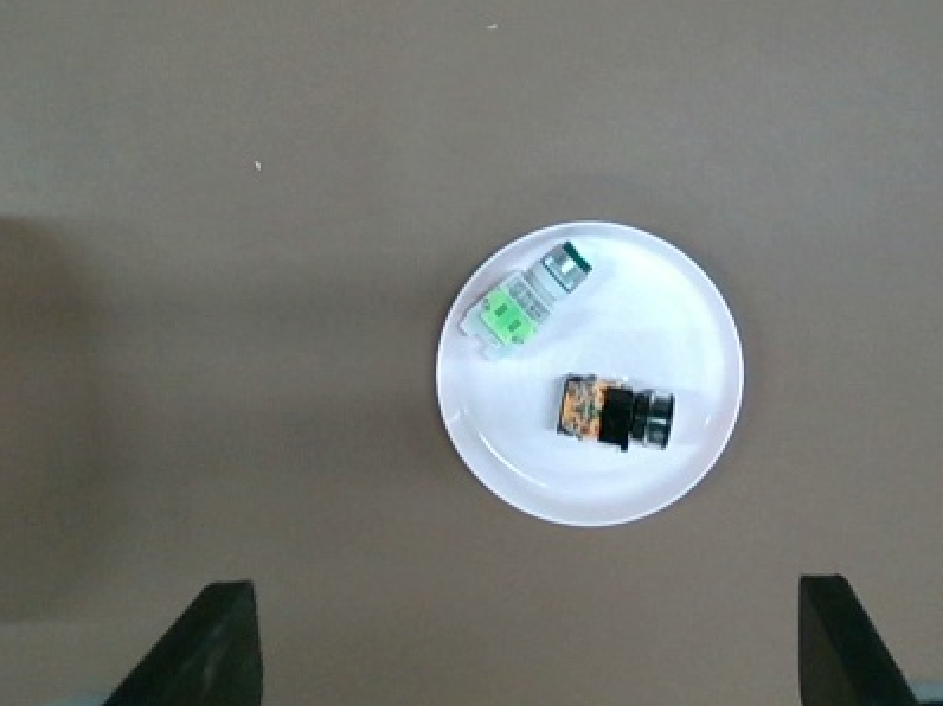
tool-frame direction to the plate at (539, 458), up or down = Down.
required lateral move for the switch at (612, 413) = Right.
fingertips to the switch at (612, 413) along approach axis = 15 in.
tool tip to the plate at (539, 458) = 16 in.
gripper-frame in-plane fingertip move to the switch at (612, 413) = Right 1 in; down 3 in.
